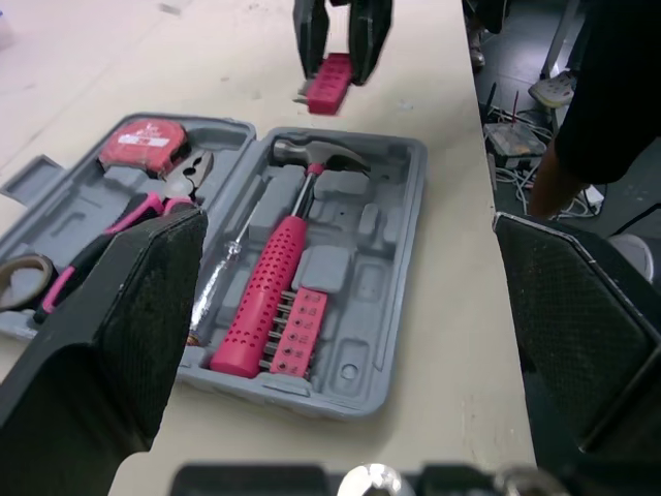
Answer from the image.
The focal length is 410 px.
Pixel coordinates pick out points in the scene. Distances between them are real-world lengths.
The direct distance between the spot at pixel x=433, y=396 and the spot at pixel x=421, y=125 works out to 22.9 centimetres.
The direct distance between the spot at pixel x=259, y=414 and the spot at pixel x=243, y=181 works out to 15.1 centimetres.
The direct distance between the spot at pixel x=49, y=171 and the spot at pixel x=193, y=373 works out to 21.2 centimetres.
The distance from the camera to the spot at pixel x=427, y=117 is 34.0 centimetres.
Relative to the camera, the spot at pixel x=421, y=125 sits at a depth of 33.2 centimetres.
